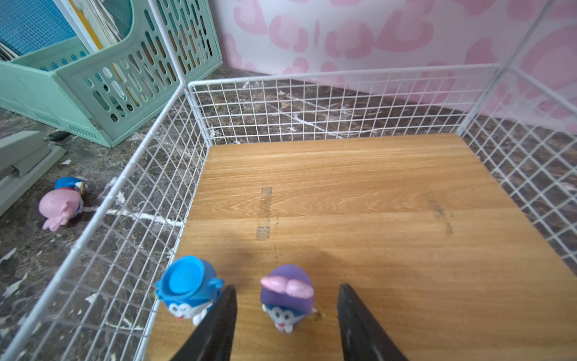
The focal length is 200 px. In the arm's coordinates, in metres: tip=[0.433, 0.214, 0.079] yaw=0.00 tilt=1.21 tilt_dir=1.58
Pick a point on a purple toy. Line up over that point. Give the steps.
Purple toy: at (287, 292)
Spot straight below the gripper: (288, 299)
Gap right in the image ~ 0.000 m
Gap up in the image ~ 0.002 m
Image right, in the arm's axes = (cos(yaw), sin(yaw)) = (cos(0.00), sin(0.00)) = (1.000, 0.000)
Image up, in the arm's axes = (-sin(yaw), cos(yaw)) = (0.000, 1.000)
Move = gap right * image right + gap up * image up = 0.000 * (1.000, 0.000) + 0.002 * (0.000, 1.000) = (0.000, 0.002) m
Target = tip + move = (0.433, 0.214) + (0.000, 0.002) = (0.433, 0.216) m
Length of the move = sqrt(0.000**2 + 0.002**2) = 0.002 m
Lined up already (within 0.02 m)? 0.002 < 0.02, so yes
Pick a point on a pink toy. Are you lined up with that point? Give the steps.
Pink toy: at (61, 205)
Spot straight below the gripper: (288, 299)
Gap right in the image ~ -0.211 m
Gap up in the image ~ 0.083 m
Image right, in the arm's axes = (cos(yaw), sin(yaw)) = (cos(0.00), sin(0.00)) = (1.000, 0.000)
Image up, in the arm's axes = (-sin(yaw), cos(yaw)) = (0.000, 1.000)
Move = gap right * image right + gap up * image up = -0.211 * (1.000, 0.000) + 0.083 * (0.000, 1.000) = (-0.211, 0.083) m
Target = tip + move = (0.433, 0.214) + (-0.211, 0.083) = (0.222, 0.297) m
Length of the move = sqrt((-0.211)**2 + 0.083**2) = 0.227 m
Lined up (within 0.02 m)? 0.227 >= 0.02, so no
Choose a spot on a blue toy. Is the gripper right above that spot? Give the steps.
Blue toy: at (189, 286)
Spot straight below the gripper: (288, 299)
Gap right in the image ~ -0.053 m
Gap up in the image ~ 0.007 m
Image right, in the arm's axes = (cos(yaw), sin(yaw)) = (cos(0.00), sin(0.00)) = (1.000, 0.000)
Image up, in the arm's axes = (-sin(yaw), cos(yaw)) = (0.000, 1.000)
Move = gap right * image right + gap up * image up = -0.053 * (1.000, 0.000) + 0.007 * (0.000, 1.000) = (-0.053, 0.007) m
Target = tip + move = (0.433, 0.214) + (-0.053, 0.007) = (0.380, 0.221) m
Length of the move = sqrt((-0.053)**2 + 0.007**2) = 0.053 m
Lined up (within 0.02 m)? 0.053 >= 0.02, so no
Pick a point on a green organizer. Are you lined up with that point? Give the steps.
Green organizer: at (95, 95)
Spot straight below the gripper: (288, 299)
Gap right in the image ~ -0.226 m
Gap up in the image ~ 0.200 m
Image right, in the arm's axes = (cos(yaw), sin(yaw)) = (cos(0.00), sin(0.00)) = (1.000, 0.000)
Image up, in the arm's axes = (-sin(yaw), cos(yaw)) = (0.000, 1.000)
Move = gap right * image right + gap up * image up = -0.226 * (1.000, 0.000) + 0.200 * (0.000, 1.000) = (-0.226, 0.200) m
Target = tip + move = (0.433, 0.214) + (-0.226, 0.200) = (0.207, 0.414) m
Length of the move = sqrt((-0.226)**2 + 0.200**2) = 0.302 m
Lined up (within 0.02 m)? 0.302 >= 0.02, so no
